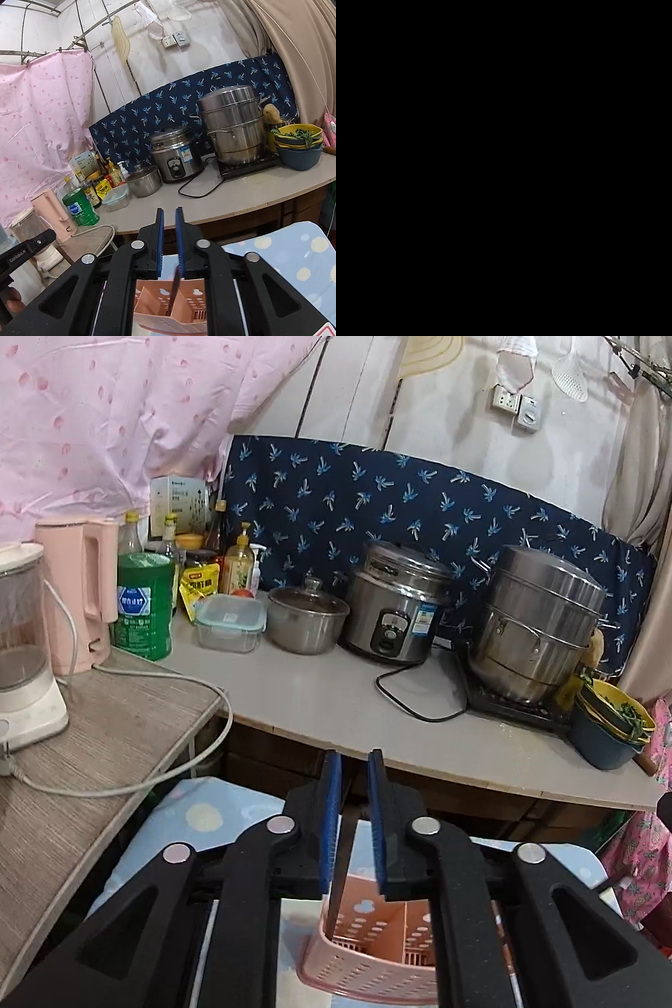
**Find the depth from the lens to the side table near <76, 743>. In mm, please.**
About 329 millimeters

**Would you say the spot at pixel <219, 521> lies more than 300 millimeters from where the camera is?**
Yep

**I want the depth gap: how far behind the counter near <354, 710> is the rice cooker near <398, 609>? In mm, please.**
About 119 millimeters

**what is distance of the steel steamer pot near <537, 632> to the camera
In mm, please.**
About 592 millimeters

